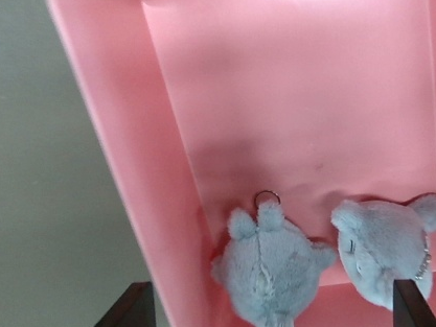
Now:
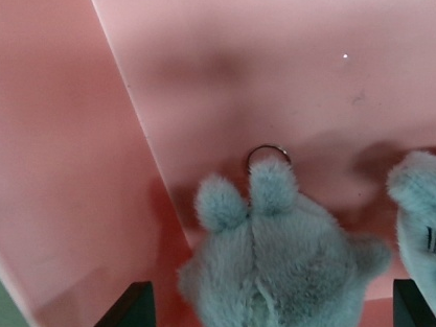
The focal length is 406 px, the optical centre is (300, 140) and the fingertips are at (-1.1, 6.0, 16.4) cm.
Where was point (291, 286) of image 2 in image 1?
[279, 269]
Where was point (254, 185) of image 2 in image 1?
[260, 215]
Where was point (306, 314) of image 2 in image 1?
[286, 284]
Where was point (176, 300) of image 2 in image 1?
[209, 280]
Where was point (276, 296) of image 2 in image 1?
[271, 274]
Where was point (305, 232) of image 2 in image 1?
[287, 241]
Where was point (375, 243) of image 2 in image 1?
[326, 249]
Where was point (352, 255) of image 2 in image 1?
[313, 255]
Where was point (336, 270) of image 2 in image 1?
[303, 262]
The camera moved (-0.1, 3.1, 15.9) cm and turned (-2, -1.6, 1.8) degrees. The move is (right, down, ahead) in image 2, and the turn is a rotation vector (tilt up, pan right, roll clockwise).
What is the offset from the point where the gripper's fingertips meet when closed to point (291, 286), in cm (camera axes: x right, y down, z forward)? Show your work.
In image 1: (279, 269)
Lens distortion: small
Without the rotation = (279, 269) rotated by (2, 1.6, -1.8) degrees = (294, 254)
Disparity in y = 254 - 286 = -32 px
Pixels from centre = 254 - 140 = 114 px
Depth = (focal length * move down - pixels from centre * move ahead) / disparity = (406 * 3.1 - 114 * 15.9) / (-32) = (1258.6 - 1812.6) / (-32) = -554 / (-32) = 17.3 cm
Right of the camera = (x - centre x) * depth / focal length = (291 - 300) * 17.3 / 406 = -0.4 cm
Down from the camera = (y - centre y) * depth / focal length = (286 - 140) * 17.3 / 406 = 6.2 cm
Offset = (right, down, depth) - fingertips = (-0.4, 6.2, 17.3) - (-1.1, 6.0, 16.4) = (0.7, 0.2, 0.9) cm
Between the fingers? maybe
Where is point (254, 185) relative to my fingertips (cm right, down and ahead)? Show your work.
In image 1: (260, 215)
Lens distortion: small
Without the rotation = (260, 215) rotated by (2, 1.6, -1.8) degrees = (274, 201)
Disparity in x = 274 - 254 = 20 px
Pixels from centre = 274 - 300 = -26 px
Depth = (focal length * move right - pixels from centre * move ahead) / disparity = (406 * (-0.1) - (-26) * 15.9) / 20 = (-40.6 - (-413.4)) / 20 = 372.8 / 20 = 18.6 cm
Right of the camera = (x - centre x) * depth / focal length = (254 - 300) * 18.6 / 406 = -2.1 cm
Down from the camera = (y - centre y) * depth / focal length = (185 - 140) * 18.6 / 406 = 2.1 cm
Offset = (right, down, depth) - fingertips = (-2.1, 2.1, 18.6) - (-1.1, 6.0, 16.4) = (-1.0, -3.9, 2.2) cm
Between the fingers? no
